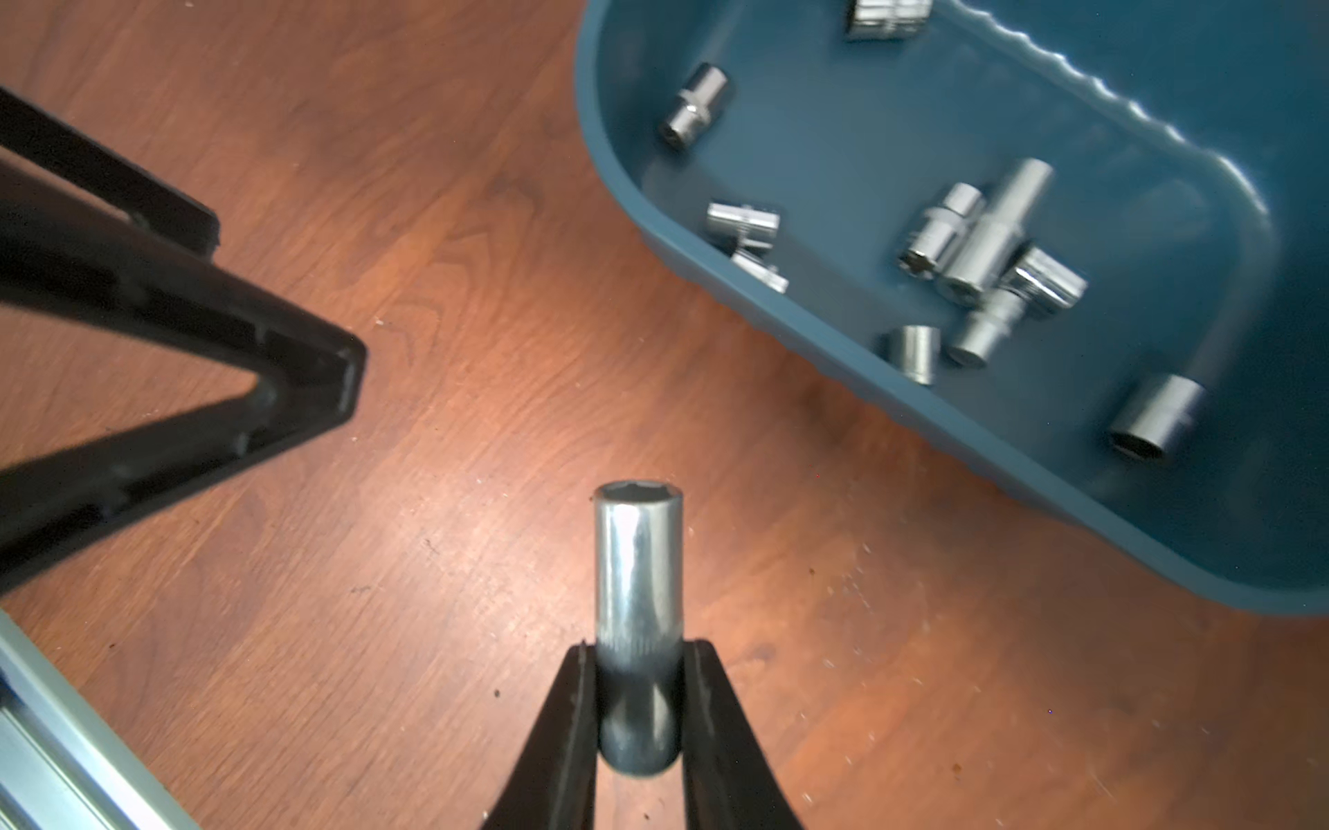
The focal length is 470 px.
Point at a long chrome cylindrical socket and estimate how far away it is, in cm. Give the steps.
Location: (639, 508)
Edges: (596, 628), (682, 627)
Size in pixels = sqrt((682 - 596)^2 + (628 - 627)^2) = 86 px
Real size ≈ 1.5 cm
Depth = focal length * real size / size in pixels = 470 * 1.5 / 86 = 8.2 cm
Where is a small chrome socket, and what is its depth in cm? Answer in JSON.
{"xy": [703, 96], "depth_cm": 17.4}
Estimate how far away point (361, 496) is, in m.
0.190
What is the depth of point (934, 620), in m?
0.178
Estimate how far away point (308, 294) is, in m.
0.193
